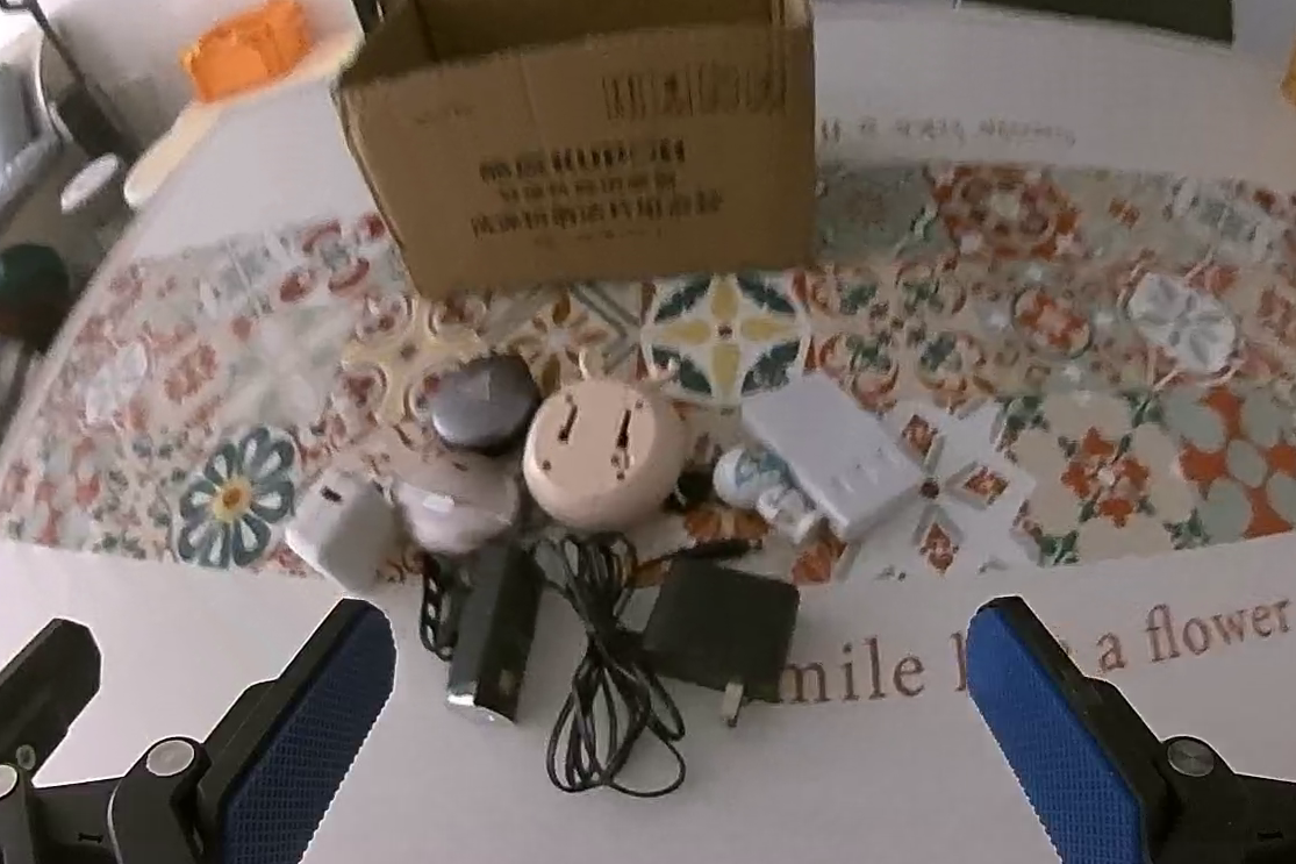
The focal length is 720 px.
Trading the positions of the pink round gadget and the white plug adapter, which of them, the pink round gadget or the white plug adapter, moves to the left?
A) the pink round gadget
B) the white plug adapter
A
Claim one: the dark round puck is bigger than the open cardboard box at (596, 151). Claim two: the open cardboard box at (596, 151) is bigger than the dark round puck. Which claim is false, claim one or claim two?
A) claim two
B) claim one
B
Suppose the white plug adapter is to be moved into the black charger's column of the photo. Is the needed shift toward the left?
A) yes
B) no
B
